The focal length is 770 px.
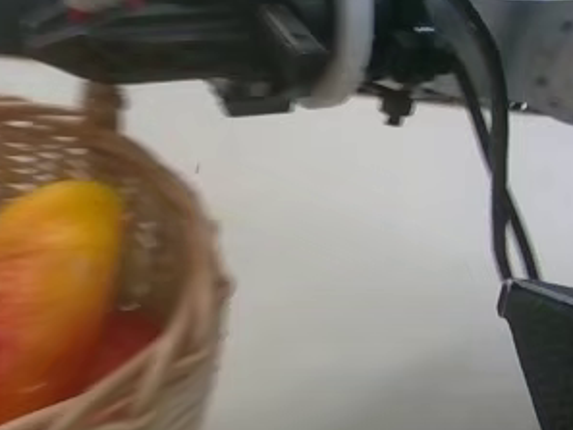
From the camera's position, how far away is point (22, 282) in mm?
236

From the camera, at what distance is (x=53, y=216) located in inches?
9.88

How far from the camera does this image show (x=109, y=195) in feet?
0.905

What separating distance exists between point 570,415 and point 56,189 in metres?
0.207

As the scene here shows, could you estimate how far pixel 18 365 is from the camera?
0.734 feet

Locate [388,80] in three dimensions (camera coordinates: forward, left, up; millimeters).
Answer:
(302, -37, 51)

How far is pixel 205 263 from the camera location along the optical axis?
0.243 metres

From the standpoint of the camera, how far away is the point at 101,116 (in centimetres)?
28.5

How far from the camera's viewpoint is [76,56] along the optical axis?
0.816 ft

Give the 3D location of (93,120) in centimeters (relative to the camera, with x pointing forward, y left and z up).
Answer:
(28.8, 7.4, 3.7)

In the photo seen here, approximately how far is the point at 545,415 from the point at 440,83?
0.742 feet

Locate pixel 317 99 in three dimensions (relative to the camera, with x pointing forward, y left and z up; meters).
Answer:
(0.275, -0.010, 0.040)

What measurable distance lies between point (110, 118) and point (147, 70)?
37 mm

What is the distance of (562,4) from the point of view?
0.954ft

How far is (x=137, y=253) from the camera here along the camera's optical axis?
283mm
